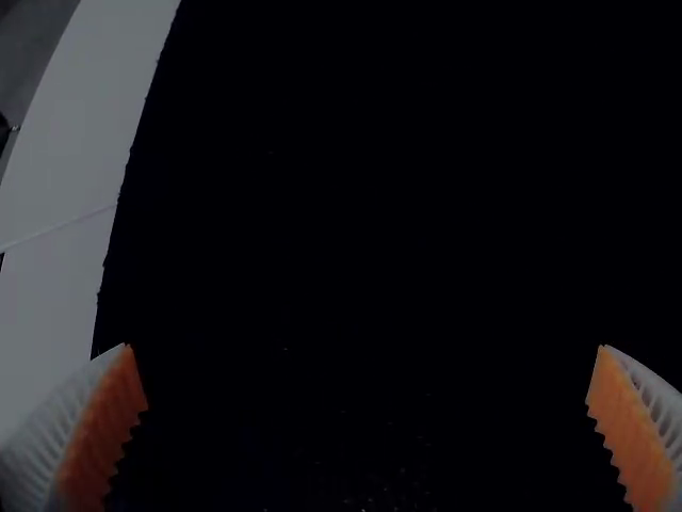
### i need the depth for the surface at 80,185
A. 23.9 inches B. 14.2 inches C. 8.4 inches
B

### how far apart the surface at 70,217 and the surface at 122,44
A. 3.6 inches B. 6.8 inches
B

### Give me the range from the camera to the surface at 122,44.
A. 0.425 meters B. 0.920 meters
A

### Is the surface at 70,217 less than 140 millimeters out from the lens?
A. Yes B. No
B

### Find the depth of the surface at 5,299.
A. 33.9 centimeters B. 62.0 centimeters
A

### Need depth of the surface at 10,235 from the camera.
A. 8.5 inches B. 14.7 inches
B

